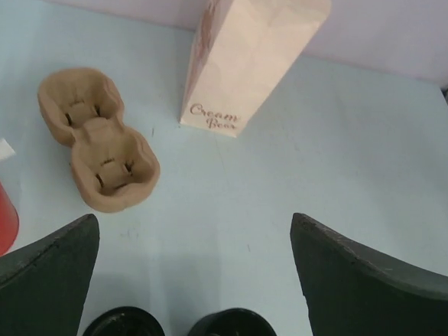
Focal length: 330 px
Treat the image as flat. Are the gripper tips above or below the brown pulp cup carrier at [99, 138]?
below
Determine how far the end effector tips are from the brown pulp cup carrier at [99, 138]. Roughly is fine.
0.33 m
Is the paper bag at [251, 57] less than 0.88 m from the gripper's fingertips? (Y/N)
Y
